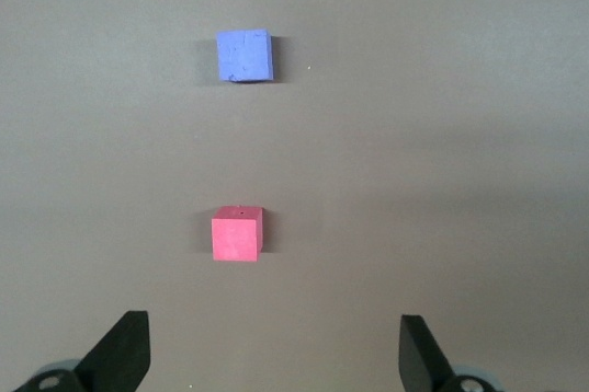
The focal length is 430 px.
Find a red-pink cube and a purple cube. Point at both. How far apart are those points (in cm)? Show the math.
Red-pink cube: pixel (236, 226), depth ≈ 56.2 cm
Purple cube: pixel (244, 48), depth ≈ 51.9 cm
Difference in the image plane ≈ 22.2 cm
Depth difference = 56.2 - 51.9 = 4.3 cm
Straight-line distance = √(difference in the image plane² + depth difference²) = √(22.2² + 4.3²) = 22.6 cm
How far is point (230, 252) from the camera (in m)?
0.572
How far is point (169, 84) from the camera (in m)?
0.588
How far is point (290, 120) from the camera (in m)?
0.590
